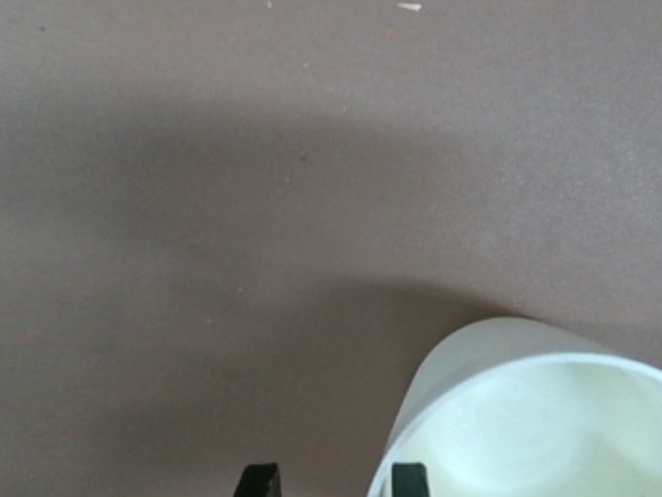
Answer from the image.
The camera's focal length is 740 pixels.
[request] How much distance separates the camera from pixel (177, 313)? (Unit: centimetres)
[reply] 21.5 centimetres, roughly.
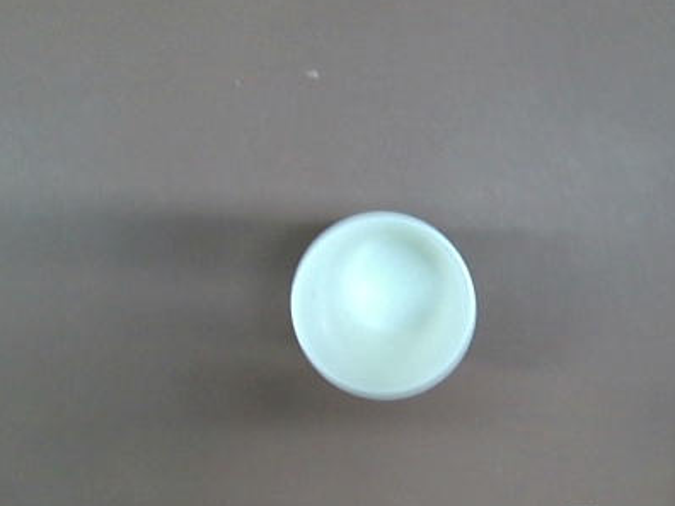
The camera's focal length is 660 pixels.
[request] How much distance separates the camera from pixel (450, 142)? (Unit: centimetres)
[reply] 34.1 centimetres, roughly.
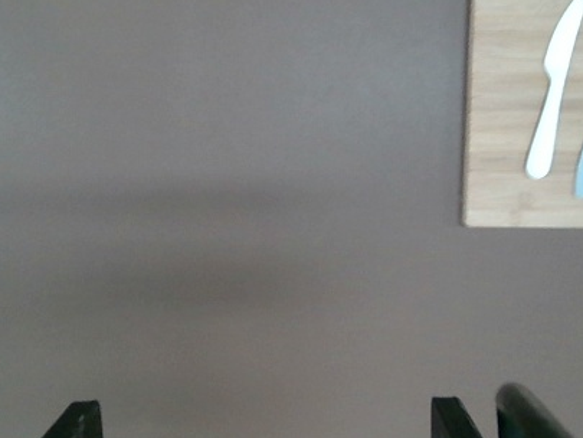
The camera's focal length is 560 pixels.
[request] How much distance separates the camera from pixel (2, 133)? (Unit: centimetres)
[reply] 56.5 centimetres, roughly.
